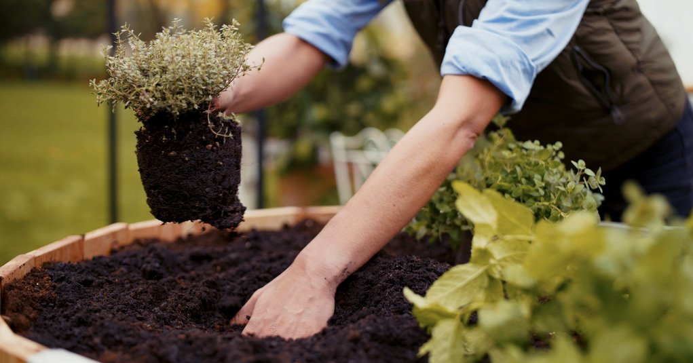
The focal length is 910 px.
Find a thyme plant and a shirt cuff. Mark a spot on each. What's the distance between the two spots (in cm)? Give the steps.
Thyme plant: pixel (172, 69), depth ≈ 99.0 cm
Shirt cuff: pixel (491, 63), depth ≈ 106.1 cm
Gap in the image plane ≈ 35.7 cm
Depth gap = 106.1 - 99.0 = 7.1 cm
Straight-line distance = sqrt(gap in the image plane^2 + depth gap^2) = sqrt(35.7^2 + 7.1^2) = 36.4 cm
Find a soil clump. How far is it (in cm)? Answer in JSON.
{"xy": [192, 167], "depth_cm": 103.6}
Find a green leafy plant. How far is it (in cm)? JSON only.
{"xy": [514, 182], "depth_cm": 117.8}
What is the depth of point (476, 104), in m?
1.084
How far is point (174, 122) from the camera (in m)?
1.028
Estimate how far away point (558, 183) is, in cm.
114.4
